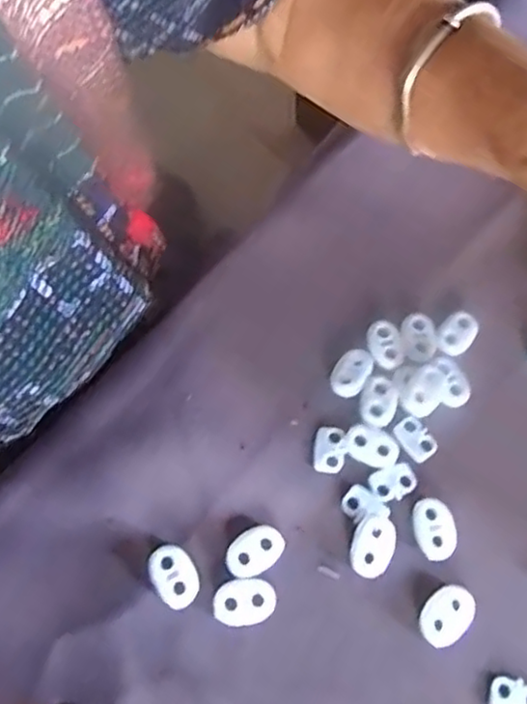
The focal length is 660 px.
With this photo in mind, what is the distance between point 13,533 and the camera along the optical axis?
26.7cm

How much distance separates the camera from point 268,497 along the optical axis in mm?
271

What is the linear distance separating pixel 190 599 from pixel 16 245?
0.147 metres

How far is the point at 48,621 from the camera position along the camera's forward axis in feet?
0.846

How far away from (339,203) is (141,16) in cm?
12.5

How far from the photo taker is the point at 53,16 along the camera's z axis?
0.218 metres

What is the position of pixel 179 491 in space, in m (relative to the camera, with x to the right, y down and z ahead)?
(-0.035, 0.055, 0.270)

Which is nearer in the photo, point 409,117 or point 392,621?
point 409,117

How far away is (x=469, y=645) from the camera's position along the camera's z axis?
10.17 inches

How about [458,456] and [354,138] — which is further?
[354,138]

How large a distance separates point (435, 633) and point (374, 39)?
0.222 metres

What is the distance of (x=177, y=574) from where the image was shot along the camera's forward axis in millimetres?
259

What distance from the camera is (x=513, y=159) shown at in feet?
0.629

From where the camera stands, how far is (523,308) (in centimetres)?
30.9

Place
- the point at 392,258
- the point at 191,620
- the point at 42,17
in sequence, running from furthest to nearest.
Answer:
the point at 392,258 > the point at 191,620 > the point at 42,17

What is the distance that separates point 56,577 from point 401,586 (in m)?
0.135

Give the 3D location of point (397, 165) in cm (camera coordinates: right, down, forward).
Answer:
(6.7, -9.5, 32.4)

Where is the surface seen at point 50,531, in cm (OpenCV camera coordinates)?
(-8.6, 7.0, 26.8)

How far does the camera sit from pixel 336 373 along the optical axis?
0.944ft

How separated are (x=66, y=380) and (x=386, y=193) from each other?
17.6cm

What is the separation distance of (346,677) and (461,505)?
79 millimetres

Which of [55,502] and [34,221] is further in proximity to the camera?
[55,502]

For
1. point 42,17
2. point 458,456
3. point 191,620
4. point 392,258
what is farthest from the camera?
point 392,258
